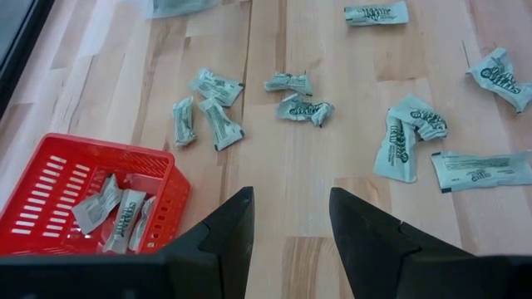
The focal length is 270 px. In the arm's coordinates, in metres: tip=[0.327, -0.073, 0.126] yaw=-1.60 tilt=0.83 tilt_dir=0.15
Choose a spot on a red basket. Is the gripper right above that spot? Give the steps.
Red basket: pixel (50, 178)
Spot straight below the gripper: (310, 241)
Gap right in the image: about -0.244 m
Gap up in the image: about 0.062 m
Image right, in the arm's axes = (cos(yaw), sin(yaw)) = (cos(-1.60), sin(-1.60)) = (-0.029, -1.000)
Image up, in the arm's axes = (-sin(yaw), cos(yaw)) = (1.000, -0.029)
Move = gap right * image right + gap up * image up = -0.244 * (-0.029, -1.000) + 0.062 * (1.000, -0.029) = (0.069, 0.242) m
New position = tip + move = (0.327, -0.073) + (0.069, 0.242) = (0.396, 0.169) m
Distance to move = sqrt(0.069^2 + 0.242^2) = 0.252 m
Lined up (within 0.02 m)? 0.252 >= 0.02, so no
